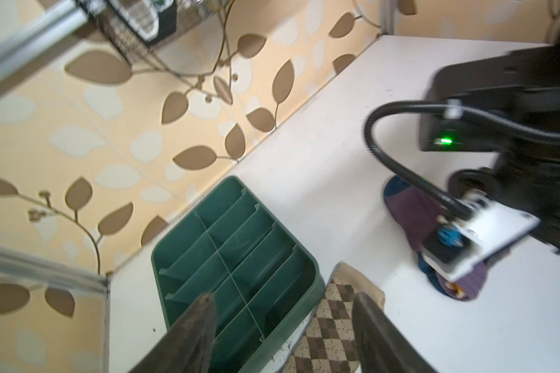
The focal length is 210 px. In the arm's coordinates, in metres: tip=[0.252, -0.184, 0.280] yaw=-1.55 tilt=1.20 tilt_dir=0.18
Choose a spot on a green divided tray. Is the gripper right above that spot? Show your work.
Green divided tray: at (230, 253)
Going straight down, the gripper lands at: (355, 352)
Offset right in the image: about -0.203 m
Offset up in the image: about 0.151 m
Image right, in the arm's axes = (cos(yaw), sin(yaw)) = (cos(-1.55), sin(-1.55)) = (0.021, -1.000)
Image up, in the arm's axes = (-sin(yaw), cos(yaw)) = (1.000, 0.021)
Move = offset right * image right + offset up * image up = -0.203 * (0.021, -1.000) + 0.151 * (1.000, 0.021) = (0.147, 0.206) m
Target = tip + move = (0.252, -0.184) + (0.147, 0.206) = (0.399, 0.022) m
Distance to move = sqrt(0.147^2 + 0.206^2) = 0.253 m
Lined up (within 0.02 m)? 0.253 >= 0.02, so no
